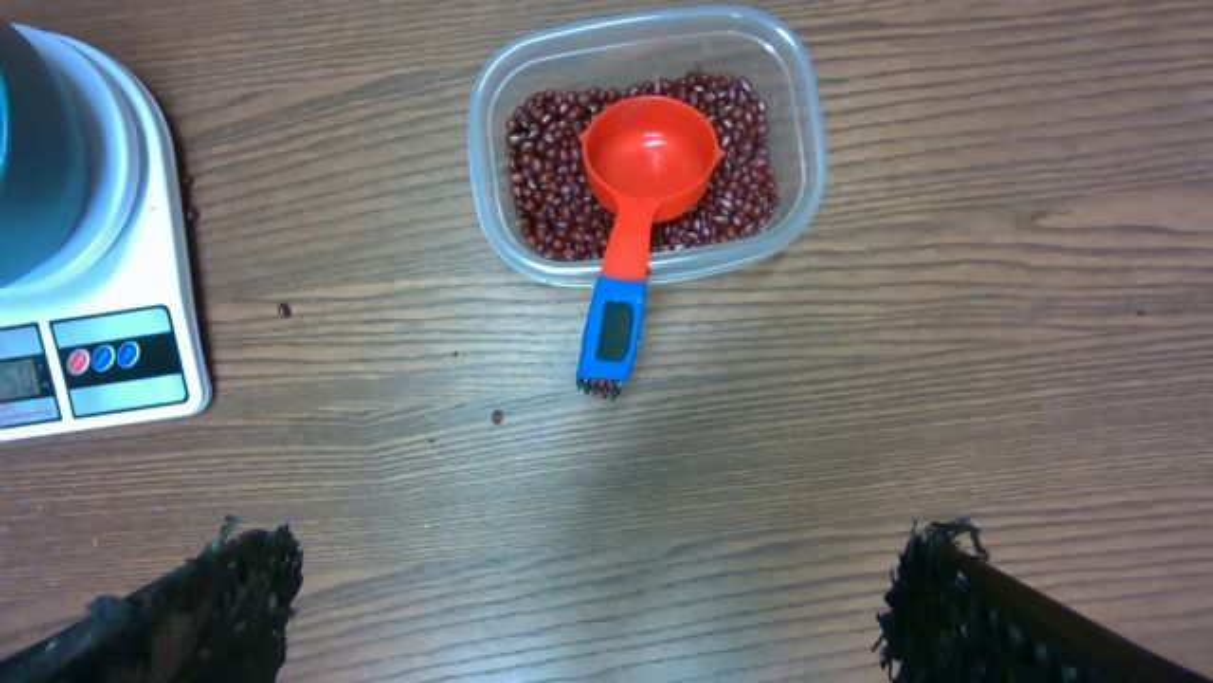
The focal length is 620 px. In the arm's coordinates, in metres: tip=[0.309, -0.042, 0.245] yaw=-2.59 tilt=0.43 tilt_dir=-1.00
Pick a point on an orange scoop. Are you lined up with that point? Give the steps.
Orange scoop: pixel (651, 148)
Where the gripper would land: (607, 400)
Offset right in the picture ≈ 0.023 m
Offset up in the picture ≈ 0.133 m
Picture right, in the arm's axes = (cos(yaw), sin(yaw)) = (cos(-2.59), sin(-2.59)) = (-0.852, -0.524)
Picture up, in the arm's axes = (-sin(yaw), cos(yaw)) = (0.524, -0.852)
Move = offset right * picture right + offset up * picture up = 0.023 * (-0.852, -0.524) + 0.133 * (0.524, -0.852) = (0.050, -0.125) m
New position = tip + move = (0.309, -0.042) + (0.050, -0.125) = (0.359, -0.167) m
Length of the move = sqrt(0.050^2 + (-0.125)^2) = 0.135 m
Lined up (within 0.02 m)? 0.135 >= 0.02, so no
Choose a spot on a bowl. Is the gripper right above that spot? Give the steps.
Bowl: pixel (616, 50)
Where the gripper would land: (607, 400)
Offset right in the picture ≈ 0.004 m
Offset up in the picture ≈ 0.171 m
Picture right, in the arm's axes = (cos(yaw), sin(yaw)) = (cos(-2.59), sin(-2.59)) = (-0.852, -0.524)
Picture up, in the arm's axes = (-sin(yaw), cos(yaw)) = (0.524, -0.852)
Move = offset right * picture right + offset up * picture up = 0.004 * (-0.852, -0.524) + 0.171 * (0.524, -0.852) = (0.086, -0.148) m
New position = tip + move = (0.309, -0.042) + (0.086, -0.148) = (0.395, -0.190) m
Length of the move = sqrt(0.086^2 + (-0.148)^2) = 0.171 m
Lined up (within 0.02 m)? 0.171 >= 0.02, so no
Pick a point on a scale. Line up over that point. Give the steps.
Scale: pixel (103, 367)
Where the gripper would land: (607, 400)
Offset right in the picture ≈ -0.281 m
Offset up in the picture ≈ 0.019 m
Picture right, in the arm's axes = (cos(yaw), sin(yaw)) = (cos(-2.59), sin(-2.59)) = (-0.852, -0.524)
Picture up, in the arm's axes = (-sin(yaw), cos(yaw)) = (0.524, -0.852)
Move = offset right * picture right + offset up * picture up = -0.281 * (-0.852, -0.524) + 0.019 * (0.524, -0.852) = (0.249, 0.131) m
New position = tip + move = (0.309, -0.042) + (0.249, 0.131) = (0.558, 0.089) m
Length of the move = sqrt(0.249^2 + 0.131^2) = 0.281 m
Lined up already (within 0.02 m)? 0.281 >= 0.02, so no
